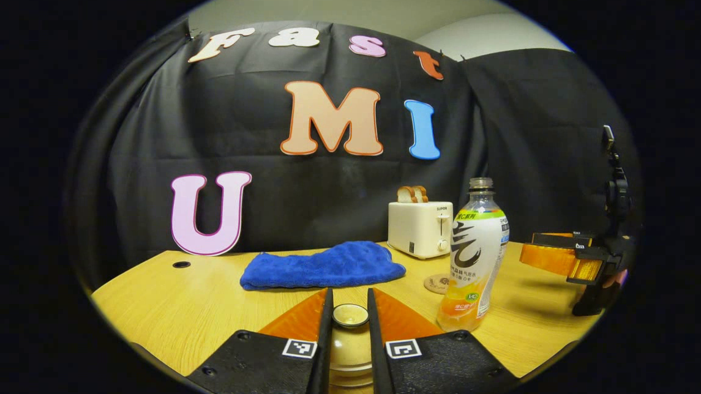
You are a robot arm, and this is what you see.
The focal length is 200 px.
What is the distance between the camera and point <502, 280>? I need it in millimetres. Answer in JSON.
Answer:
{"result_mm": 308}
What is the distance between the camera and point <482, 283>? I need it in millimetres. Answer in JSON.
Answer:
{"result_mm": 158}
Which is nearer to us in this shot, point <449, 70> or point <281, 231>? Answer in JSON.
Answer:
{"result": "point <281, 231>"}
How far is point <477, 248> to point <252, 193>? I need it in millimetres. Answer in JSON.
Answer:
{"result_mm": 740}
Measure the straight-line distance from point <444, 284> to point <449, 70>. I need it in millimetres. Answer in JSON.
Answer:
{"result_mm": 1603}
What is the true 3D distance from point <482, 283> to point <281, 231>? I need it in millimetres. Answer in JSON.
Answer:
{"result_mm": 711}
